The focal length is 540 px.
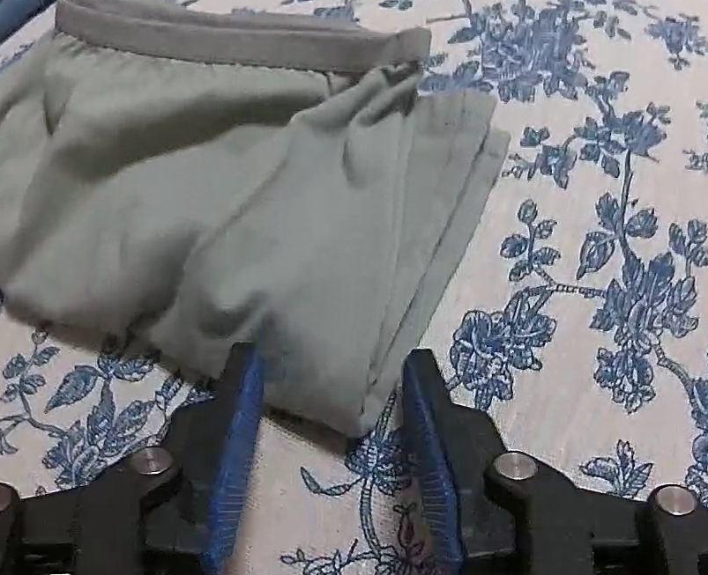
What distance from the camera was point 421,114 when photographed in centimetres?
17.3

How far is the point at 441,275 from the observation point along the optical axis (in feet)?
0.486

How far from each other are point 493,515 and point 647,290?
9.6cm

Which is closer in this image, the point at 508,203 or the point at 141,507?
the point at 141,507

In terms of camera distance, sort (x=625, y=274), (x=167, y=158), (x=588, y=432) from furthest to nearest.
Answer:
(x=167, y=158), (x=625, y=274), (x=588, y=432)

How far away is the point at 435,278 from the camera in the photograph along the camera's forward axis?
0.484 ft

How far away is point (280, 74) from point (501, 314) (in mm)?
111

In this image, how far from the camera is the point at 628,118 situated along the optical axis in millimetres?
177

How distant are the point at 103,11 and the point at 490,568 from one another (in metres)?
0.229

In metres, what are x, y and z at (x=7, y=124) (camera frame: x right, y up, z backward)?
(-0.147, 0.065, -0.188)

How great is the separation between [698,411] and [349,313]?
0.310 feet

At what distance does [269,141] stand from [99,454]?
0.352 ft

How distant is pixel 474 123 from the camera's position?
169 millimetres

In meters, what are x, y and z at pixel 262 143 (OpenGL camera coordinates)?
(-0.029, 0.045, -0.167)

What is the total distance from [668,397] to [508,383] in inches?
1.72

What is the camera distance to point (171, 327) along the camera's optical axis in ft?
0.453

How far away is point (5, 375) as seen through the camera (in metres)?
0.143

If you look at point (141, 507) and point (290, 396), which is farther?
point (290, 396)

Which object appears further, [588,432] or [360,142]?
[360,142]

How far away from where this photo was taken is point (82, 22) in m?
0.189

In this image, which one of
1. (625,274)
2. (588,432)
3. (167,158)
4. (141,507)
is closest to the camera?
(141,507)

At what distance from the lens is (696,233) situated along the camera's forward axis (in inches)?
5.77

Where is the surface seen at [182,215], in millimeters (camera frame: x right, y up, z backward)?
(-47, 19, -144)
